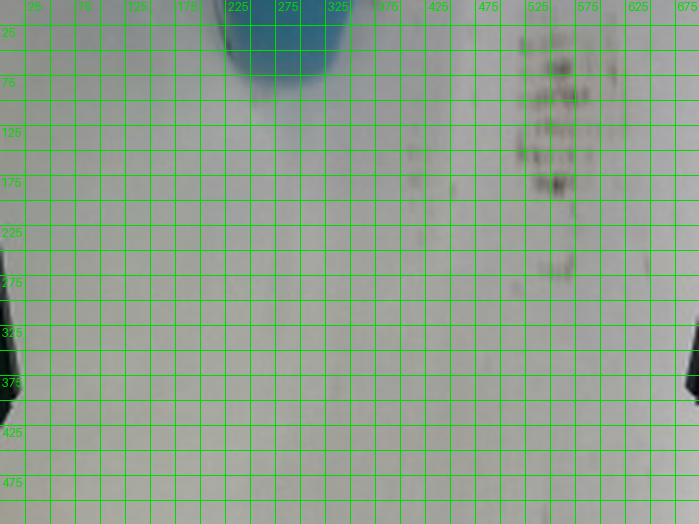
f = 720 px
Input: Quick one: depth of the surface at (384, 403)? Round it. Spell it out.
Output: Twenty-eight centimetres
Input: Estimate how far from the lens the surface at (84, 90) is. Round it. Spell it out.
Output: Twenty-six centimetres
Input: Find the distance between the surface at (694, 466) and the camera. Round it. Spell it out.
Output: Twenty-nine centimetres
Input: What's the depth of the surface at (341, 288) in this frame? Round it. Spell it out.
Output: Twenty-eight centimetres
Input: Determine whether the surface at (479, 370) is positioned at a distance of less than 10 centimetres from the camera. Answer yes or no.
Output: No
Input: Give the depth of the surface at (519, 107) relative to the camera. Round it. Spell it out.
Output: Twenty-eight centimetres
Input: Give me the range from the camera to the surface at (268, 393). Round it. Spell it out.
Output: Twenty-seven centimetres
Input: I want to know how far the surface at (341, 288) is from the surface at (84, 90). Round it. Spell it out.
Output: Thirteen centimetres
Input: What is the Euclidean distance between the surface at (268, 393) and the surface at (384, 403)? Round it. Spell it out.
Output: Four centimetres
